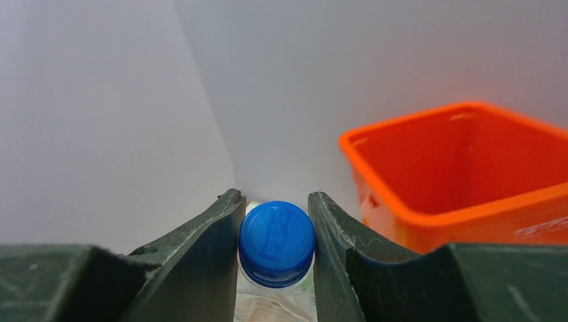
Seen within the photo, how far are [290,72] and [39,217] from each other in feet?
2.110

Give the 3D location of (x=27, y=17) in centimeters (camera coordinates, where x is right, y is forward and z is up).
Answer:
(-48.5, 54.9, 27.3)

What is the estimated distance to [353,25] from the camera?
61.7cm

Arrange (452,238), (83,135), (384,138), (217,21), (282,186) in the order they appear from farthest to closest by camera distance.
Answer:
(282,186), (217,21), (83,135), (384,138), (452,238)

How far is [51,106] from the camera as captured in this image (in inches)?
23.25

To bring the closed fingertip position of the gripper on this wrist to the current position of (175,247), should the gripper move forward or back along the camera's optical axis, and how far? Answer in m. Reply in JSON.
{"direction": "back", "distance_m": 0.074}

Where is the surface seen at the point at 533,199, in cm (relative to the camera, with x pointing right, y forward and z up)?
(27.5, 31.3, -4.3)

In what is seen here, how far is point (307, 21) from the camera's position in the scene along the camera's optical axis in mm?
661

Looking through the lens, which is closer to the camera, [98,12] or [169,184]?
[98,12]

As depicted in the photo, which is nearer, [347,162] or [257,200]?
[347,162]

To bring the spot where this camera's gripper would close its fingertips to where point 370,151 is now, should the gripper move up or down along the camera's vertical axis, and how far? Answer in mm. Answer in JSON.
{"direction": "up", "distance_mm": 37}

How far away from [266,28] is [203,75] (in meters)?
0.283

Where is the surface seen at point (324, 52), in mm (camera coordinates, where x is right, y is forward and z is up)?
(100, 679, 252)

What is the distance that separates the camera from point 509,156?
1.667ft

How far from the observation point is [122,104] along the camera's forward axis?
0.714m

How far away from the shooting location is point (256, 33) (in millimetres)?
743

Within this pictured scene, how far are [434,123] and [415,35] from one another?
0.178 meters

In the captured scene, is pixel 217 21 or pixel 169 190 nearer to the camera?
pixel 217 21

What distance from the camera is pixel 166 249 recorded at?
0.073 meters

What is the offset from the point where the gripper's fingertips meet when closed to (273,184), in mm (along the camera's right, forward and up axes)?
(-26, 854, -65)

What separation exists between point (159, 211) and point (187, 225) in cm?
80.2

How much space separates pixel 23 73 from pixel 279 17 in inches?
21.21

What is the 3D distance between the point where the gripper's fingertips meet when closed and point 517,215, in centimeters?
32.0

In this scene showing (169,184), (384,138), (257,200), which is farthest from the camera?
(257,200)

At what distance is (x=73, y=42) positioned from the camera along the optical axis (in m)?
0.614

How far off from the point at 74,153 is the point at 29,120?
10.2 cm

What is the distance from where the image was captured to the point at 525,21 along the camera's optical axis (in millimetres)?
478
